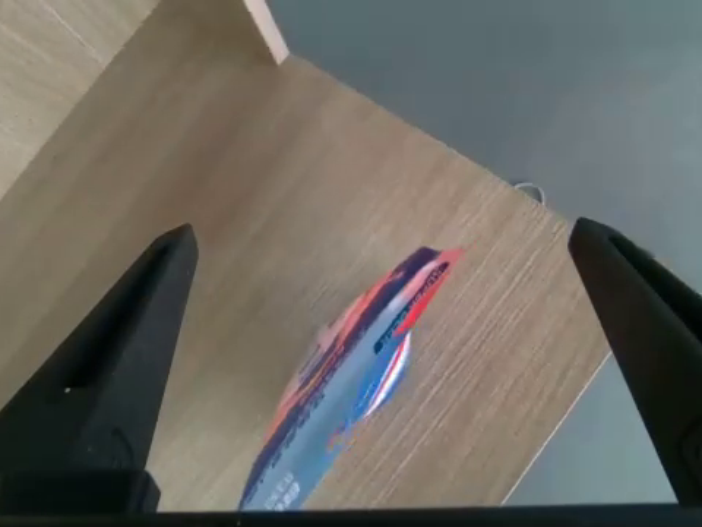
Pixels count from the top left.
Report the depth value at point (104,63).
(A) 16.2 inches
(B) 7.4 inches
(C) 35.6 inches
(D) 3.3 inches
(A)
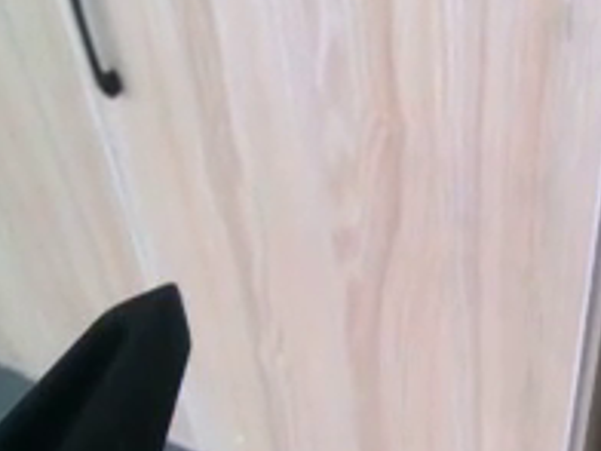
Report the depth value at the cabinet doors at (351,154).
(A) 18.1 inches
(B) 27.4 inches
(B)
